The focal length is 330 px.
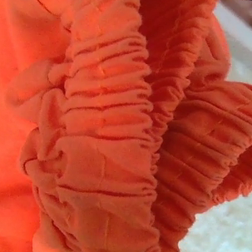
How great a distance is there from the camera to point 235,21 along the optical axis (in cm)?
24.9

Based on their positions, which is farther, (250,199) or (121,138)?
(250,199)

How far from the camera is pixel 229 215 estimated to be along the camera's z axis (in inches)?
15.98

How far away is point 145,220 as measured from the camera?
0.07 meters

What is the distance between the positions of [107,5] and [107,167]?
3.6cm

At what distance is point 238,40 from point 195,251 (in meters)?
0.25

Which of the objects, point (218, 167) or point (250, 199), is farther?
point (250, 199)

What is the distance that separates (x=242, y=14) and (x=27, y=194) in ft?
0.81

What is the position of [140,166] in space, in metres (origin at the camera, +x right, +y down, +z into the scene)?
(0.003, 0.009, 0.068)

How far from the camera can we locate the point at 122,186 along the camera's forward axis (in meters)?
0.07

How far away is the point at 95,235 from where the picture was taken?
6.8cm

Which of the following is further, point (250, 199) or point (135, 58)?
point (250, 199)

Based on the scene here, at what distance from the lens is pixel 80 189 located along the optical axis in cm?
7.1

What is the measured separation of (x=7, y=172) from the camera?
10.29 inches

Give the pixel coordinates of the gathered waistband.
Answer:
[109,141]

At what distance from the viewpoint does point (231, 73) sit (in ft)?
1.28

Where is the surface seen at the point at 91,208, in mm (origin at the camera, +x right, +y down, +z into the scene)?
(-8, 18, 69)
